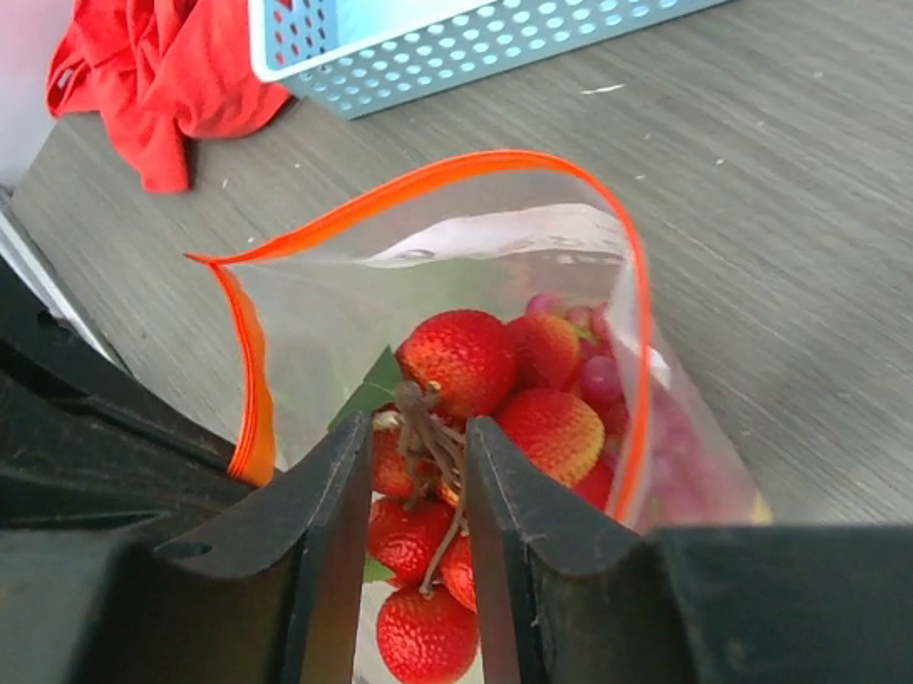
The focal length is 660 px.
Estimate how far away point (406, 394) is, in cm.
20.8
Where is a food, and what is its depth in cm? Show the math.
Pixel: (426, 632)
Opposite edges: (386, 602), (465, 672)
Apparent size = √((465 - 386)² + (672 - 602)²) = 106 px
Actual size ≈ 3.7 cm
Depth = focal length × actual size / apparent size = 660 × 3.7 / 106 = 23.0 cm
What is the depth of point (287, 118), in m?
0.495
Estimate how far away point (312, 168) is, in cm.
48.0
